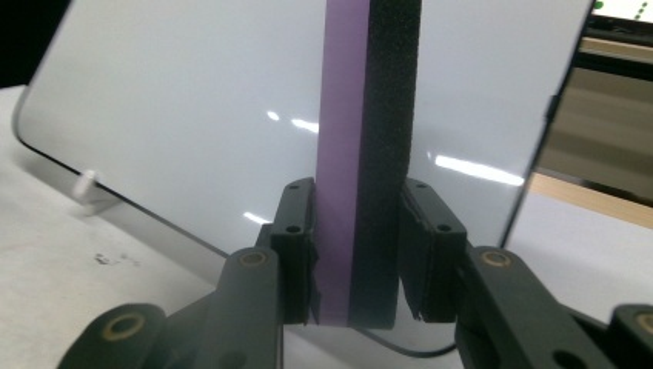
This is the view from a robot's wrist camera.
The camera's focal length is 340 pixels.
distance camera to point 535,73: 17.2 cm.
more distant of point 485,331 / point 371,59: Point 371,59.
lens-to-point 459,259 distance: 7.3 cm.
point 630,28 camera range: 127.9 cm.
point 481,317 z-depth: 6.0 cm.
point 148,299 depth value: 20.3 cm.
